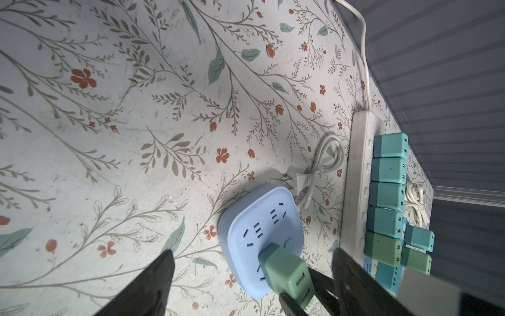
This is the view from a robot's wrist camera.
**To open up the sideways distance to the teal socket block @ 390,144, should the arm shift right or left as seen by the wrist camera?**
left

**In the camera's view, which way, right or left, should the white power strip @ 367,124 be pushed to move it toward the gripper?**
left

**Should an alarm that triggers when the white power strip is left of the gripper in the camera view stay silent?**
yes

